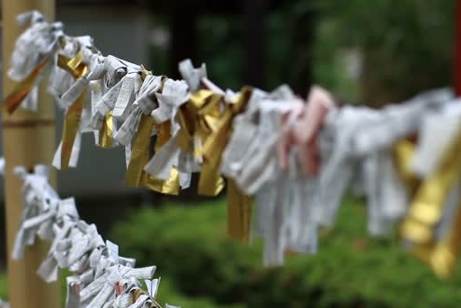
Question: Please give distance of point column 270, row 205 from the tied paper knot seen at column 168, row 131.
Answer: 1.3 feet

Question: Let me know the depth of the tied paper knot seen at column 168, row 131.
Answer: 4.0 feet

Question: I want to know how far point column 30, row 16 is from the camera.
Answer: 4.7 feet

Question: What is the depth separation between point column 239, row 219 and point column 270, row 205, the farther of the two?
Answer: 0.9 feet

Question: Report the depth value at point column 137, row 152.
Answer: 3.6 feet

Question: Point column 137, row 152 to point column 239, row 219, how far?
Answer: 0.8 feet

